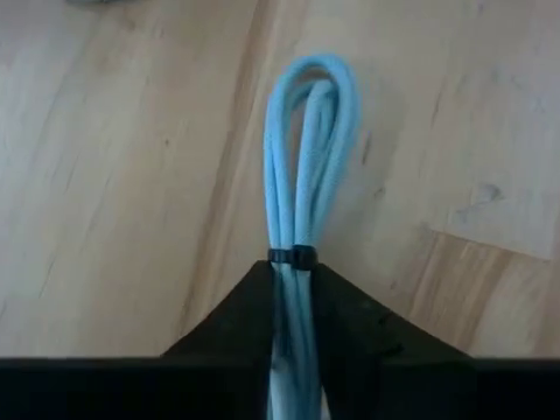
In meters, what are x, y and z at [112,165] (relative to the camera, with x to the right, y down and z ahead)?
(-0.054, -0.015, 0.119)

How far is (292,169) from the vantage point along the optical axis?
11.4 cm

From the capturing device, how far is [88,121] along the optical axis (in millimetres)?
120

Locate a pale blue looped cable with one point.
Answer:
(306,175)

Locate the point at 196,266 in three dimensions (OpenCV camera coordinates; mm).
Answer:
(-26, 18, 117)

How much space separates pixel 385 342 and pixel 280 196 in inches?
2.07

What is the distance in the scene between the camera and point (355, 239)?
123 mm

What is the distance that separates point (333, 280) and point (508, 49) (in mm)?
105

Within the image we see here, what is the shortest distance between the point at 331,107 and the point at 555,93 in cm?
8.1

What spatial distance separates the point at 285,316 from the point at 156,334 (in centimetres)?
4.4

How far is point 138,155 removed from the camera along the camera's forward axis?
0.12 meters

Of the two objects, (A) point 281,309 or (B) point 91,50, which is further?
(B) point 91,50

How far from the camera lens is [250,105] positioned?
12.5 cm

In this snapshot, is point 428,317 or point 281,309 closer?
point 281,309

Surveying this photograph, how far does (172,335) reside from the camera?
0.376ft

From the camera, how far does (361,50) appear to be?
13.0 cm

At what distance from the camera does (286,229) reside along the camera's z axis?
4.08 inches

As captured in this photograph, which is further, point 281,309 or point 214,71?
point 214,71
